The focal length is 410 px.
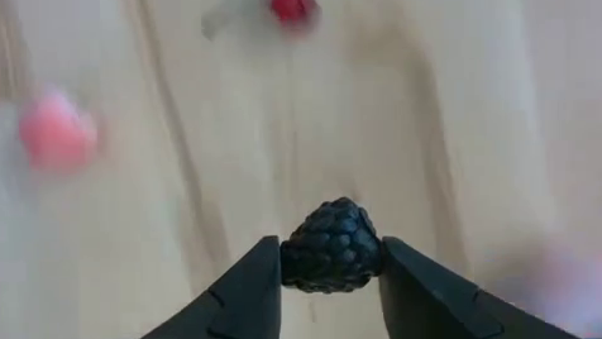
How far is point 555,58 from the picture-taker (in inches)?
7.33

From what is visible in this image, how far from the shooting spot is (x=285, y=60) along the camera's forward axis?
0.184 metres

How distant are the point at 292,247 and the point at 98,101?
130 mm

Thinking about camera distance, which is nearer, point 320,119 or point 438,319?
point 438,319

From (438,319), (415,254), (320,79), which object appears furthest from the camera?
(320,79)

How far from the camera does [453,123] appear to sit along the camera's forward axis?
0.613ft

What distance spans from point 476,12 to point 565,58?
46 millimetres

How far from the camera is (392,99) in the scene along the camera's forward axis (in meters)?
0.186

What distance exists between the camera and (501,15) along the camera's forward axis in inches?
7.27

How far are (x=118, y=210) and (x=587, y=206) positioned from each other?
0.711 feet

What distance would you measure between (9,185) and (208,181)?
0.299ft

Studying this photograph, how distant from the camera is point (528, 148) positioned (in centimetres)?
18.8

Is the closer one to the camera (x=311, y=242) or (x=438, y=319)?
(x=438, y=319)

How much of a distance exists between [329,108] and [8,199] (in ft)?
0.500

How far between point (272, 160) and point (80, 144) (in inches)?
3.13

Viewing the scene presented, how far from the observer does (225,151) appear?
0.186 meters

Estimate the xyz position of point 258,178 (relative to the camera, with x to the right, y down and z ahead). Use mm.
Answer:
(-19, 4, 187)

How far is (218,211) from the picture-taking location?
7.41 inches

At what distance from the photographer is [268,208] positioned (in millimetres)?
188

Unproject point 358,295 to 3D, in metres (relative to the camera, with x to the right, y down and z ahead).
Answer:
(0.027, 0.059, 0.192)

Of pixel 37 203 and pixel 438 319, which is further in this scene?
pixel 37 203

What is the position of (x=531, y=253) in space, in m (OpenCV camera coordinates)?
(0.108, 0.039, 0.191)

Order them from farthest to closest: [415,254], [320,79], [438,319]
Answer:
[320,79] > [415,254] > [438,319]
